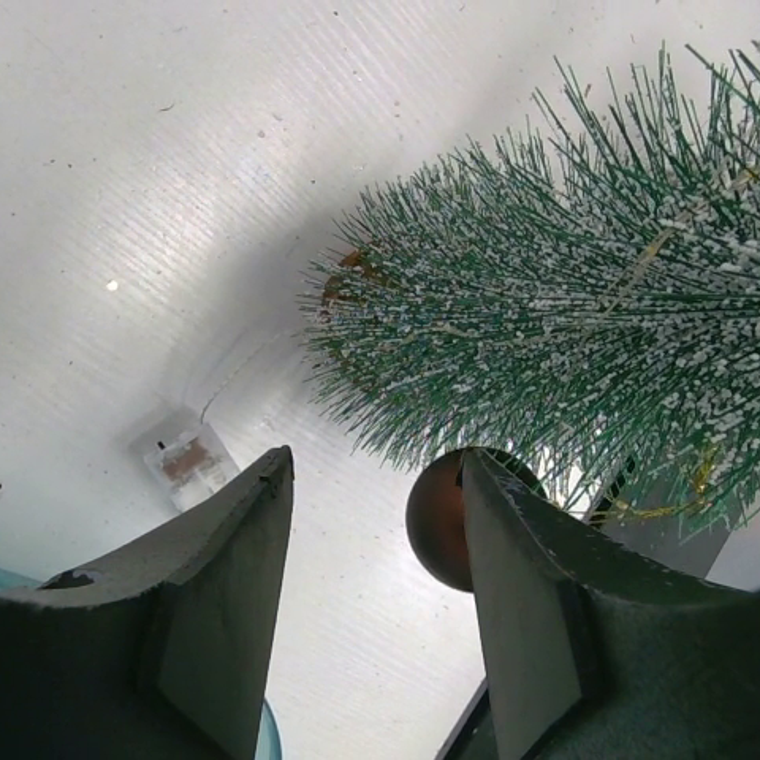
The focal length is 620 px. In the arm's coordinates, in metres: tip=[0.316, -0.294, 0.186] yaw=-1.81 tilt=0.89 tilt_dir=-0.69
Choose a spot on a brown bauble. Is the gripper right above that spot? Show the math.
Brown bauble: pixel (436, 518)
Where the gripper would land: (210, 391)
Gap right in the picture ≈ 0.034 m
Gap up in the picture ≈ -0.027 m
Picture right, in the arm's axes = (cos(yaw), sin(yaw)) = (cos(-1.81), sin(-1.81)) = (-0.237, -0.972)
Picture up, in the arm's axes = (-sin(yaw), cos(yaw)) = (0.972, -0.237)
Move = gap right × picture right + gap up × picture up = 0.034 × (-0.237, -0.972) + (-0.027) × (0.972, -0.237) = (-0.034, -0.027) m
Goal = tip + move = (0.316, -0.294) + (-0.034, -0.027) = (0.282, -0.321) m
Distance to move = √((-0.034)² + (-0.027)²) = 0.043 m
Lined up (within 0.02 m)? 0.043 ≥ 0.02, so no
